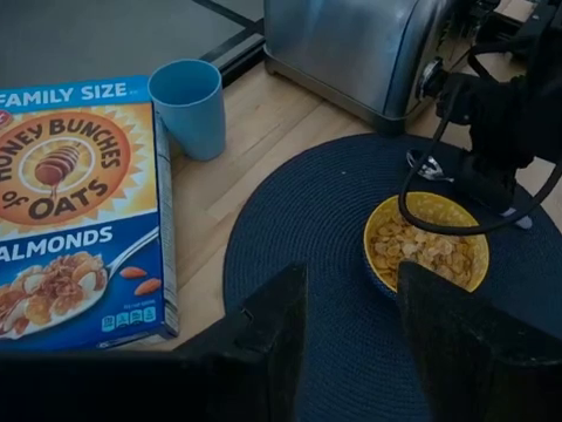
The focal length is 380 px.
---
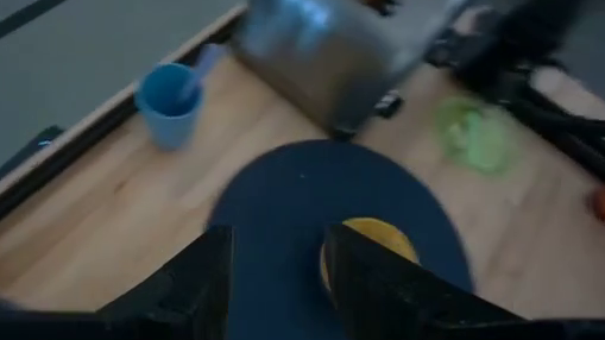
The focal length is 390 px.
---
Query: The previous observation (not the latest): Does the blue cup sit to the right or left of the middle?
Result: left
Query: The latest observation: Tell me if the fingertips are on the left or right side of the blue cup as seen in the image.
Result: right
